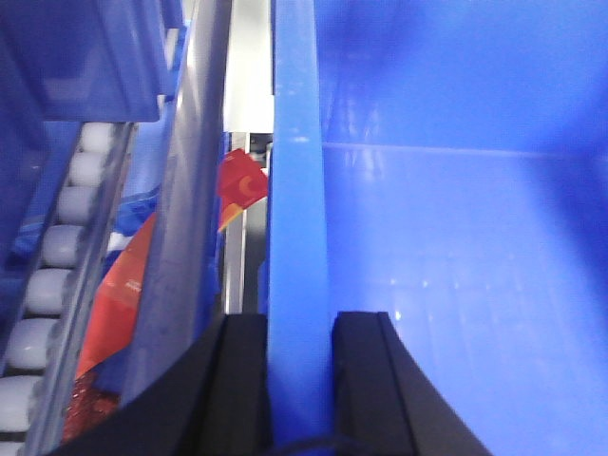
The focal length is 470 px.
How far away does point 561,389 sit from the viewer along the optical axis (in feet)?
0.886

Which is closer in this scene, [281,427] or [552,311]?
[281,427]

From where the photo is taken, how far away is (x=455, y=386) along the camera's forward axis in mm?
260

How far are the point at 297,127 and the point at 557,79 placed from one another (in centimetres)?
23.3

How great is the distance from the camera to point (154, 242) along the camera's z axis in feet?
1.024

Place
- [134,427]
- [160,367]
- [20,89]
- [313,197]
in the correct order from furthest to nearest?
[20,89] > [160,367] > [313,197] > [134,427]

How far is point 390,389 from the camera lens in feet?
0.276

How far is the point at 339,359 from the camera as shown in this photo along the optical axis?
0.098 meters

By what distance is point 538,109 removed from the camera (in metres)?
0.329

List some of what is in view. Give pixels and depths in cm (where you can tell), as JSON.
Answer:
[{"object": "conveyor rollers", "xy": [58, 248], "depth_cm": 32.8}, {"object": "red packet", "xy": [237, 182]}]

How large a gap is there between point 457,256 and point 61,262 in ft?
0.881

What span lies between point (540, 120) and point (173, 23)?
32.4 centimetres

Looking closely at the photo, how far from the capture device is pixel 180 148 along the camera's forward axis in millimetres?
357

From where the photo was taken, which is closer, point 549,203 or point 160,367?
point 160,367

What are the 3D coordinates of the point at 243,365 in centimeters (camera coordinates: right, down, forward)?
(-1.0, 3.2, 9.4)

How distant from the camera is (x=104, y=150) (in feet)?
1.281

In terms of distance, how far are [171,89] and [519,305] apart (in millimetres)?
307

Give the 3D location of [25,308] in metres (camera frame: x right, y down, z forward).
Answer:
(-0.172, 0.065, 0.303)
